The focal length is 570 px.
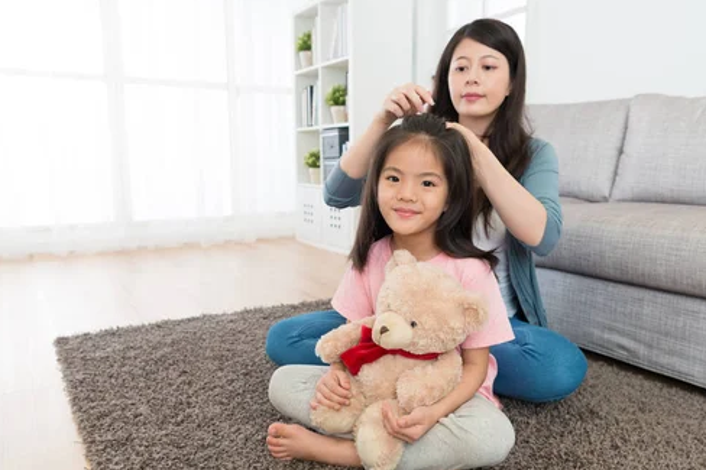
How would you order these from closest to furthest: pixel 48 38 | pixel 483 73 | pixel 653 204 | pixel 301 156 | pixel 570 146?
pixel 483 73 < pixel 653 204 < pixel 570 146 < pixel 48 38 < pixel 301 156

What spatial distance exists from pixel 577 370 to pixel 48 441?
110 centimetres

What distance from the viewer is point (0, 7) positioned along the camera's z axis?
3.13 metres

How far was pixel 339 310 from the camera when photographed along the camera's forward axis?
1081 millimetres

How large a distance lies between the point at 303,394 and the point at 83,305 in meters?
1.49

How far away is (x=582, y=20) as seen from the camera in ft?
9.41

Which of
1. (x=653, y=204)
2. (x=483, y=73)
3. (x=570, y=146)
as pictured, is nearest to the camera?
(x=483, y=73)

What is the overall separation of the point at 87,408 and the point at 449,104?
1048mm

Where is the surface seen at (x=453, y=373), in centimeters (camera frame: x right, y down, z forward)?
(16, 22, 92)

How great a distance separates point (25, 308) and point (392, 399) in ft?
5.95

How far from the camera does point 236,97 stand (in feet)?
12.5

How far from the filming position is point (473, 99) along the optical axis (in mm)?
1218

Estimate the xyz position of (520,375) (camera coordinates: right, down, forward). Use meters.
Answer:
(0.35, 0.29, 1.19)

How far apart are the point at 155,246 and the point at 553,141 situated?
248 cm

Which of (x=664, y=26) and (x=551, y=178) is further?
(x=664, y=26)

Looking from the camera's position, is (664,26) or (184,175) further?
(184,175)

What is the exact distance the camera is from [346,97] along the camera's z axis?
3.40m

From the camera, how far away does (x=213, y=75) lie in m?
3.76

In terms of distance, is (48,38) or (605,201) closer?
(605,201)

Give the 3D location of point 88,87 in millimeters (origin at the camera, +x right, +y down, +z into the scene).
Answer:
(-1553, -867, 3413)

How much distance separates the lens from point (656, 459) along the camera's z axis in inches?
40.9

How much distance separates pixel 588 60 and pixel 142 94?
8.36ft

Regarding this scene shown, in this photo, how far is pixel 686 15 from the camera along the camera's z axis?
239 centimetres
